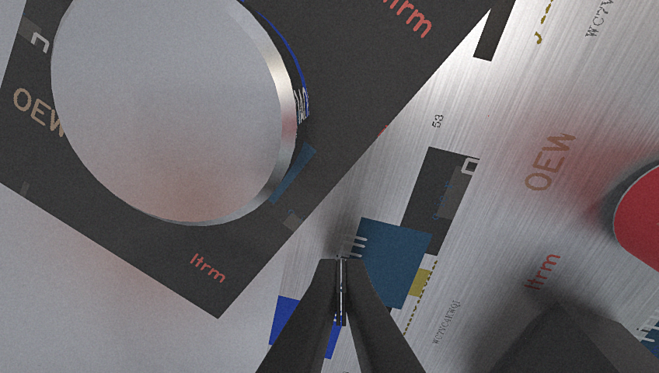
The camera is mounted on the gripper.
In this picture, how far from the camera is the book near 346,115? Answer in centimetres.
I'd estimate 12.6 centimetres.
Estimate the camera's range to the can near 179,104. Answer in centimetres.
It's roughly 9.5 centimetres from the lens.
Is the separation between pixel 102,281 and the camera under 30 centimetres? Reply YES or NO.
YES.
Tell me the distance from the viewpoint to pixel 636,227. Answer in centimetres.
Somewhere near 12.7 centimetres.
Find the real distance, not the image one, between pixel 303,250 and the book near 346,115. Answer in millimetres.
The distance is about 79 millimetres.
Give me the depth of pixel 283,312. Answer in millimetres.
Its depth is about 182 millimetres.
